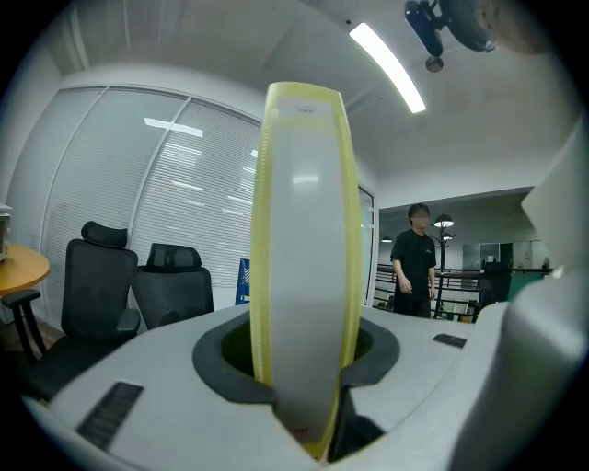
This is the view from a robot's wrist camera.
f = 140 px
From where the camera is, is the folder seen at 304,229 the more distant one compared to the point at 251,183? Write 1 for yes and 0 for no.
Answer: 0
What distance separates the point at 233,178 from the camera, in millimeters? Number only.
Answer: 1066
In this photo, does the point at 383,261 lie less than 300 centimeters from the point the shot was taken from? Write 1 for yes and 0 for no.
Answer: 0
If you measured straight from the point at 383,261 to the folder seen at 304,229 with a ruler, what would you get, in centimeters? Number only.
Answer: 528.6
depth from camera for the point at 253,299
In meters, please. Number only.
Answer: 0.064
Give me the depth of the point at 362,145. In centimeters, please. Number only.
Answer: 221.9
